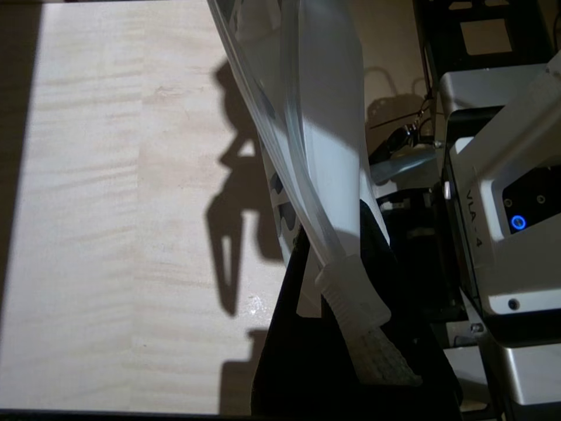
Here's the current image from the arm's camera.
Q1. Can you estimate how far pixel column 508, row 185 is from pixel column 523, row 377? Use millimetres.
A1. 200mm

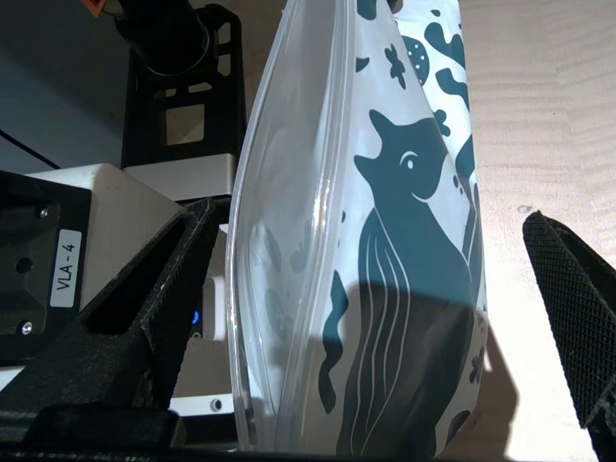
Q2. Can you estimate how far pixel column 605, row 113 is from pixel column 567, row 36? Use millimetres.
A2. 65mm

